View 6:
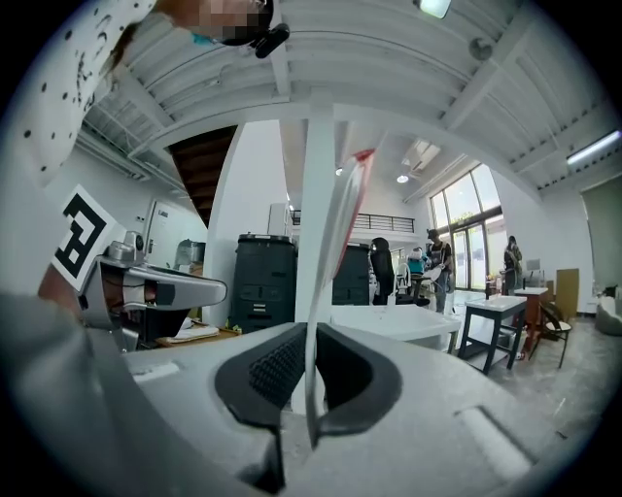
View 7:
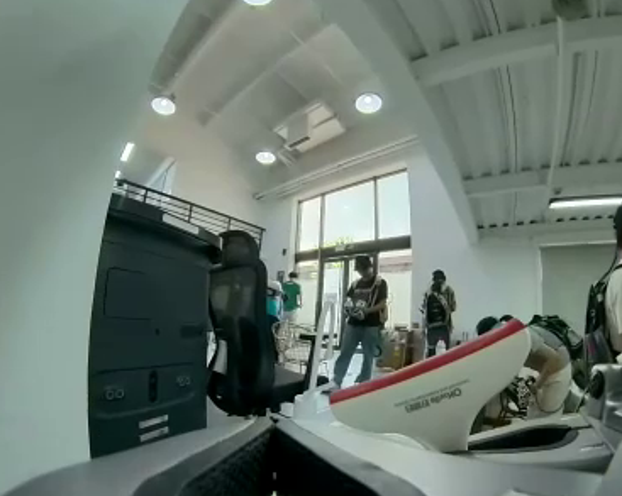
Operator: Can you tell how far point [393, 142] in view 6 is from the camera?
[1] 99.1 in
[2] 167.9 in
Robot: 2
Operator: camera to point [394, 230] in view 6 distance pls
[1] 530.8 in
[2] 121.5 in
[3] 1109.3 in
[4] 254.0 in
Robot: 4
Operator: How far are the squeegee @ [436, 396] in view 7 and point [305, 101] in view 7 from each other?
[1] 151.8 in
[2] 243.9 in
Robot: 2
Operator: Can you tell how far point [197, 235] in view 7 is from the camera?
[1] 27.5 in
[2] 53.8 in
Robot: 1
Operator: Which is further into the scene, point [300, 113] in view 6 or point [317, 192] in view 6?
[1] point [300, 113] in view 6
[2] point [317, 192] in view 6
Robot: 1
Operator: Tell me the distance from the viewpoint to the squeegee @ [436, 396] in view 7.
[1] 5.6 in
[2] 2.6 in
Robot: 1
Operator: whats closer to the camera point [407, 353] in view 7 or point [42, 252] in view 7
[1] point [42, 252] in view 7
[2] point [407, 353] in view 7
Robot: 1
